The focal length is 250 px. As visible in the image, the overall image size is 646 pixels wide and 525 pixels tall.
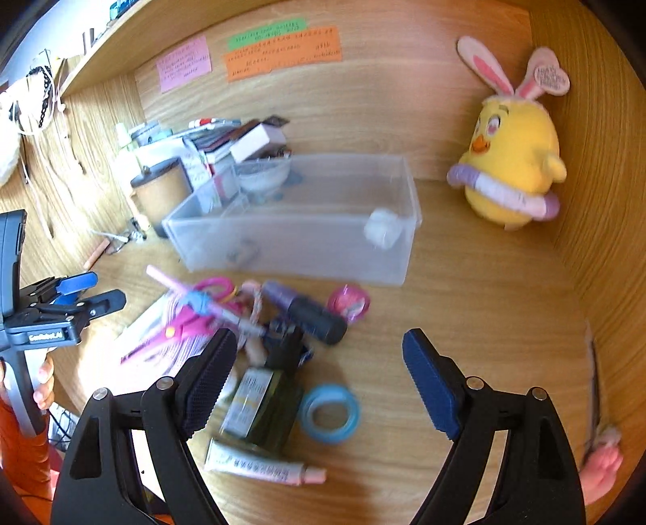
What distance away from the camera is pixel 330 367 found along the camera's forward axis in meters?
0.176

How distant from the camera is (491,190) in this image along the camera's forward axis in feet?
0.678

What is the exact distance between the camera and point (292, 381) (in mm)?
142

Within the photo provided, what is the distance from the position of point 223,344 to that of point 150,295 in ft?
0.800

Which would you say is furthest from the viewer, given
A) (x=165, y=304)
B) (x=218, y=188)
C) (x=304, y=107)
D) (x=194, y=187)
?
(x=194, y=187)

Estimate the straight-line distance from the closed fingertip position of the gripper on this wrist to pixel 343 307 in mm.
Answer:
78

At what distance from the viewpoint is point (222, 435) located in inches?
5.56

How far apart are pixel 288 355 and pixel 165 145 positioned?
1.199 ft

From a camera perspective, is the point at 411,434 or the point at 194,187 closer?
the point at 411,434

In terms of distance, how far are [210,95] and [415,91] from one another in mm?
368

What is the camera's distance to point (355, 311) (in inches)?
7.87

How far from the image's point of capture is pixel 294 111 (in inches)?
14.29

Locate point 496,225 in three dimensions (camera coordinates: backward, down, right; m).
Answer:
(-0.271, -0.057, 0.241)

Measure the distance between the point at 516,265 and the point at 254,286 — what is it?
0.285m

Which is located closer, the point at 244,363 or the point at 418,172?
the point at 244,363

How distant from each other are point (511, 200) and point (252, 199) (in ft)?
1.183

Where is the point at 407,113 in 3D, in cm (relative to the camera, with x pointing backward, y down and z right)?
(-31.7, -24.1, 13.9)

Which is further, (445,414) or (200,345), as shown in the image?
(200,345)

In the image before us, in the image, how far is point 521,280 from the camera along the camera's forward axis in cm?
20.1

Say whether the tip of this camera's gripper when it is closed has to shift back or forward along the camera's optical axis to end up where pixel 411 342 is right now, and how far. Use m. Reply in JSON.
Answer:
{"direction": "back", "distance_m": 0.029}

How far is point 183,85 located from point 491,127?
538mm

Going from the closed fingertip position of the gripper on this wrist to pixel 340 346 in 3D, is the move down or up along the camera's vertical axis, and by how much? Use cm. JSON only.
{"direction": "down", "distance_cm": 2.5}

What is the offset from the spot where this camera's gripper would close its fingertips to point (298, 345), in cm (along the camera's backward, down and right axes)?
(-4.2, 1.8, -1.5)

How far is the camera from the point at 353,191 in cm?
33.0

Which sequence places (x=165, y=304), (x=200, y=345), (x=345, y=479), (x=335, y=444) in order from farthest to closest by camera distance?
(x=165, y=304)
(x=200, y=345)
(x=335, y=444)
(x=345, y=479)

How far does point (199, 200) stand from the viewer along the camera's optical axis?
0.932 feet

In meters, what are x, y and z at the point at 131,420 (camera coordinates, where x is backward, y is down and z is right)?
(-0.051, 0.048, -0.059)
